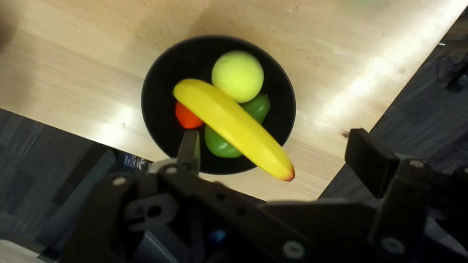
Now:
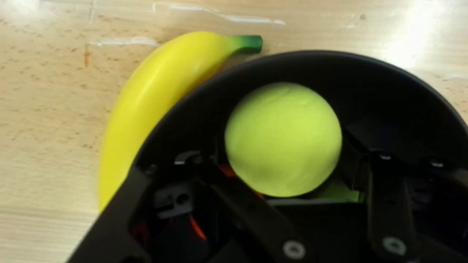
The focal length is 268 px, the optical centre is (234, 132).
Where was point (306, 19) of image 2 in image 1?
[265, 1]
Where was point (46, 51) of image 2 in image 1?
out of view
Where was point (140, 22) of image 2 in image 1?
out of view
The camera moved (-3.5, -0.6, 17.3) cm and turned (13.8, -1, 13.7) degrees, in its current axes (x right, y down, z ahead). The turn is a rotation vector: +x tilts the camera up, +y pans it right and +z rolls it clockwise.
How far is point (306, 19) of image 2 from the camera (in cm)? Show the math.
Match in image 1: (265, 1)
Lens distortion: small
Without the rotation = (265, 1) rotated by (-13.8, 1, -13.7) degrees = (245, 69)
Parallax in x = 245 - 306 = -61 px
Pixels from centre = 245 - 234 = 11 px
Depth = (focal length * move right - pixels from centre * move ahead) / parallax = (268 * (-3.5) - 11 * 17.3) / (-61) = (-938 - 190.3) / (-61) = -1128.3 / (-61) = 18.5 cm
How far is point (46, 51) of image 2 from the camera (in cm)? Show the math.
Match in image 1: out of view, so can't triangulate
Depth ~ 17.9 cm
